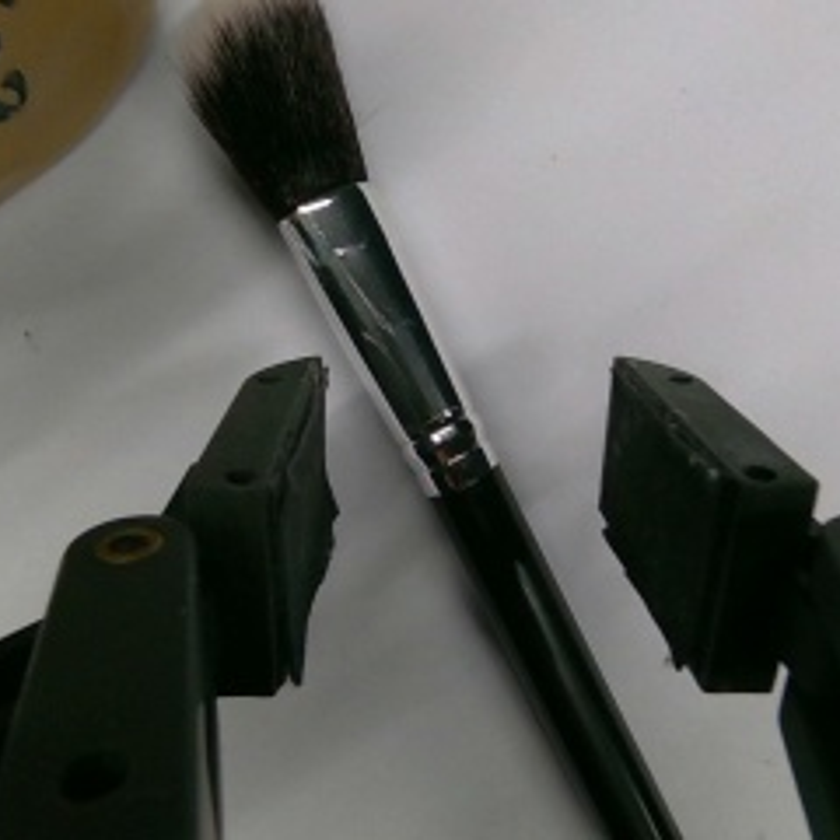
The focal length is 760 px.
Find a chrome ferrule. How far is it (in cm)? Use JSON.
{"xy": [334, 236], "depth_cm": 10.6}
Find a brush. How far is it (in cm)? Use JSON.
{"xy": [264, 75], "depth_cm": 10.3}
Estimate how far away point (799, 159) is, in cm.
11.8
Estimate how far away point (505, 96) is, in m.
0.114
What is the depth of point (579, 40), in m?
0.114
